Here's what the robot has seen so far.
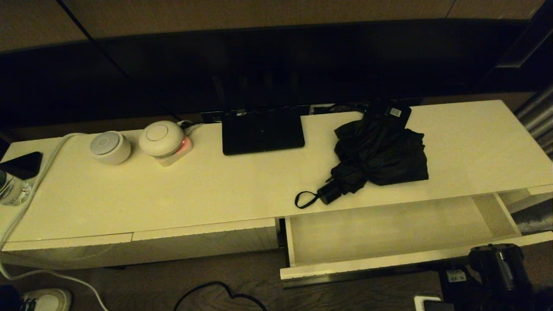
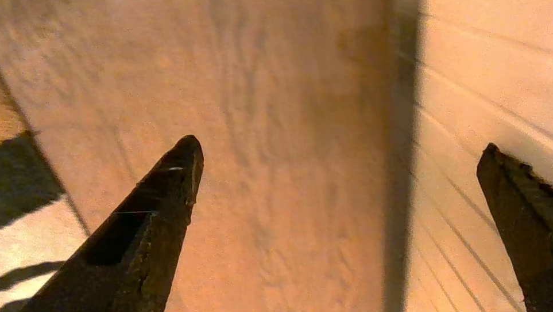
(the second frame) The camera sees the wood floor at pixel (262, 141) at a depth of 481 mm.
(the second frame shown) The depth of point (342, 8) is 417 mm.
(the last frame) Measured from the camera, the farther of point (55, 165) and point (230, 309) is point (230, 309).
